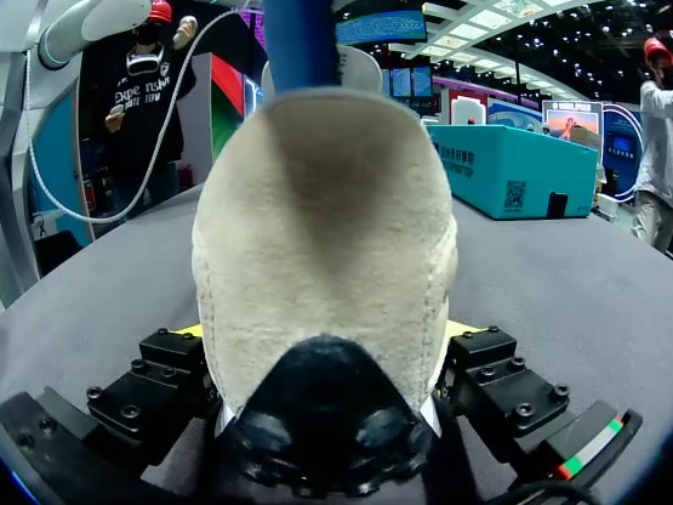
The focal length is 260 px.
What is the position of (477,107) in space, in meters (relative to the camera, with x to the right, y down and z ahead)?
(4.187, -4.087, 5.797)

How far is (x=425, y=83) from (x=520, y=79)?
3.483 meters

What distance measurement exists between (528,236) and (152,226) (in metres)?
0.547

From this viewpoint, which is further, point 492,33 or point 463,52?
point 463,52

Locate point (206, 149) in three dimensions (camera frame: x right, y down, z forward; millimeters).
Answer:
(-2358, -1814, 3961)

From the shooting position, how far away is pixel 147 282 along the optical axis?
189mm

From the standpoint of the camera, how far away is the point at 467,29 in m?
4.263

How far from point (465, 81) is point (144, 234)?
27.234ft

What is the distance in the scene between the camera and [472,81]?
218.50 inches

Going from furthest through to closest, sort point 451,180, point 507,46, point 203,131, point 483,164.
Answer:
1. point 507,46
2. point 203,131
3. point 451,180
4. point 483,164

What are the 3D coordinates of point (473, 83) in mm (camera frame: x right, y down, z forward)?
(4142, -4832, 5556)

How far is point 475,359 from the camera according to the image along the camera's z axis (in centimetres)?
7.0

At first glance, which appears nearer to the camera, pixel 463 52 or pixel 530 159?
pixel 530 159

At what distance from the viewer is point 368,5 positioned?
4.261m

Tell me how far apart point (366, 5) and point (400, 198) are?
7.581 m

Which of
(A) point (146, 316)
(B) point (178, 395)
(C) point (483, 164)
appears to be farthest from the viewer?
(C) point (483, 164)

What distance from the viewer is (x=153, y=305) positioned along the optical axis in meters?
0.162

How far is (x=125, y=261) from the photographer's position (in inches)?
8.63

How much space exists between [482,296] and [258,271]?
0.180 meters

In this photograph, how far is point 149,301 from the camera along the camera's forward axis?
6.51 inches

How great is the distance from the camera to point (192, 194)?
0.510 metres

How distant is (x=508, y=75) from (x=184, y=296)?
30.001ft
